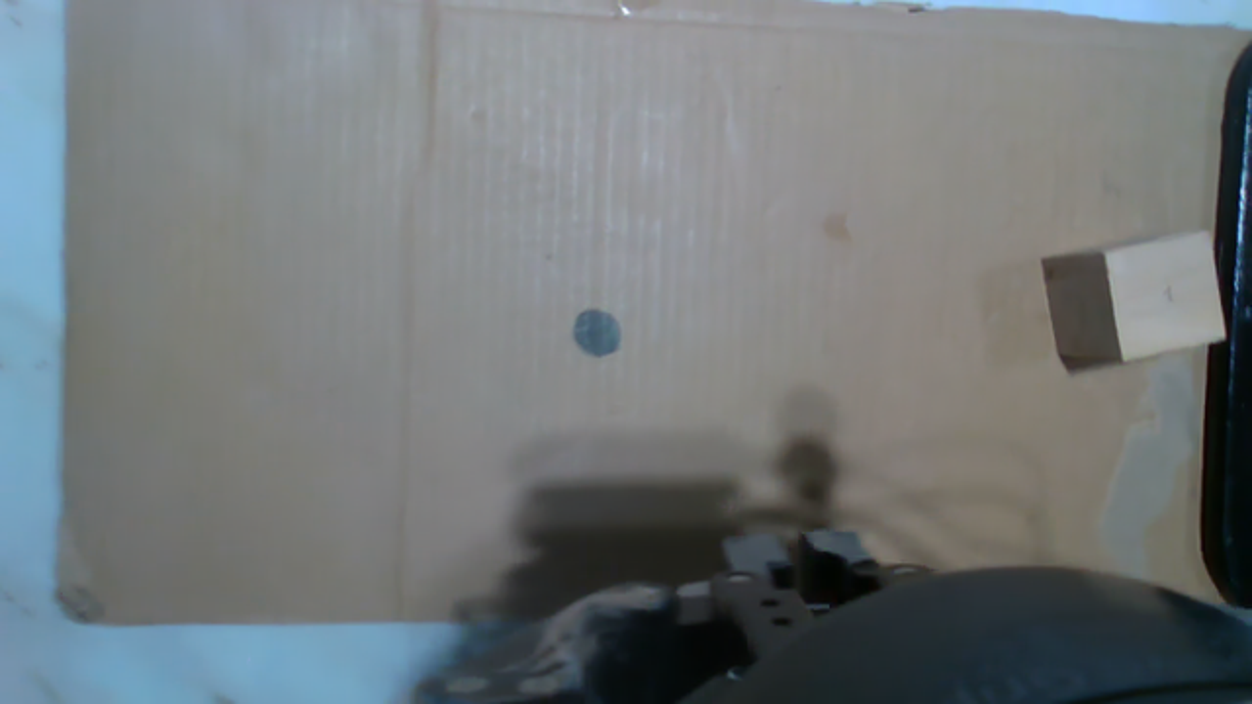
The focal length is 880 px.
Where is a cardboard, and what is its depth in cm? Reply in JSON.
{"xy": [388, 178], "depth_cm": 39.6}
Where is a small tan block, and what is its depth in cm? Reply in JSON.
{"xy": [1131, 292], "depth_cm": 38.2}
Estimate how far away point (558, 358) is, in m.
0.41
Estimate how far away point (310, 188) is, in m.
0.39
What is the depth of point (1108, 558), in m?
0.44
